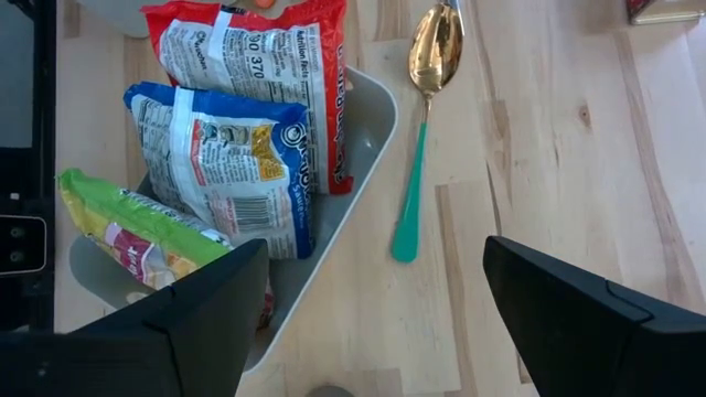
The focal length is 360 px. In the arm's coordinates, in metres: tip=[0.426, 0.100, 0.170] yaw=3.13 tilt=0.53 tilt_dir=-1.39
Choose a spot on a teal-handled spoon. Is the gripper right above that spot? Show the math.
Teal-handled spoon: at (435, 53)
Spot straight below the gripper: (390, 256)
Gap right in the picture ≈ 0.037 m
Gap up in the picture ≈ 0.153 m
Picture right, in the arm's axes = (cos(yaw), sin(yaw)) = (cos(3.13), sin(3.13)) = (-1.000, 0.012)
Picture up, in the arm's axes = (-sin(yaw), cos(yaw)) = (-0.012, -1.000)
Move = gap right · picture right + gap up · picture up = 0.037 · (-1.000, 0.012) + 0.153 · (-0.012, -1.000) = (-0.039, -0.153) m
Target = tip + move = (0.426, 0.100) + (-0.039, -0.153) = (0.387, -0.053) m
Distance to move = √((-0.039)² + (-0.153)²) = 0.158 m
Lined up (within 0.02 m)? 0.158 ≥ 0.02, so no
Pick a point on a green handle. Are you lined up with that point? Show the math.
Green handle: at (405, 242)
Spot straight below the gripper: (390, 256)
Gap right in the picture ≈ 0.012 m
Gap up in the picture ≈ 0.011 m
Picture right, in the arm's axes = (cos(yaw), sin(yaw)) = (cos(3.13), sin(3.13)) = (-1.000, 0.012)
Picture up, in the arm's axes = (-sin(yaw), cos(yaw)) = (-0.012, -1.000)
Move = gap right · picture right + gap up · picture up = 0.012 · (-1.000, 0.012) + 0.011 · (-0.012, -1.000) = (-0.012, -0.011) m
Target = tip + move = (0.426, 0.100) + (-0.012, -0.011) = (0.414, 0.089) m
Distance to move = √((-0.012)² + (-0.011)²) = 0.016 m
Lined up (within 0.02 m)? 0.016 < 0.02, so yes
